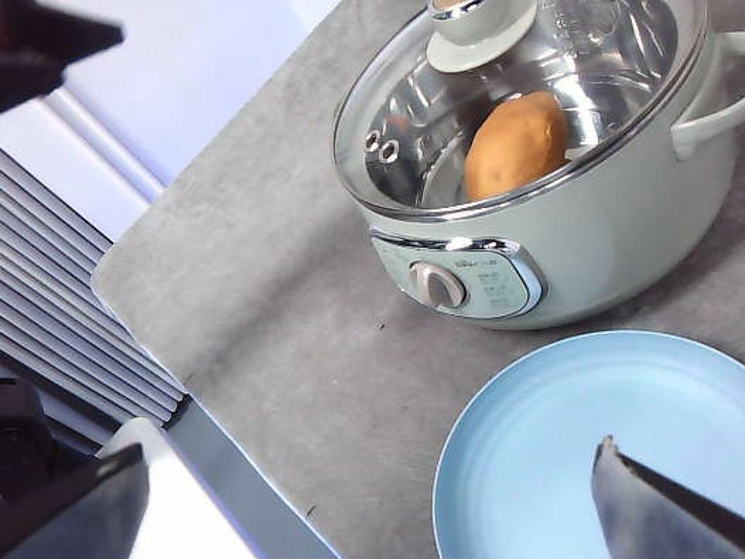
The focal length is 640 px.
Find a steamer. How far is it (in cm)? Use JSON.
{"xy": [617, 227], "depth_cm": 35.6}
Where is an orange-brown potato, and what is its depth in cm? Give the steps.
Position in the image: (518, 142)
Edge pixels: (464, 166), (564, 120)
Size in pixels = √((564 - 464)² + (166 - 120)²) = 110 px
Physical size ≈ 7.1 cm
Depth = focal length · physical size / size in pixels = 640 · 7.1 / 110 = 41.3 cm
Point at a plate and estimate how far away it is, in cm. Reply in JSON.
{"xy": [546, 488], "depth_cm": 38.0}
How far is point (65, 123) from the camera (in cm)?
133.9
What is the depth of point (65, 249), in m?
1.45
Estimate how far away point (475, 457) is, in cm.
40.8
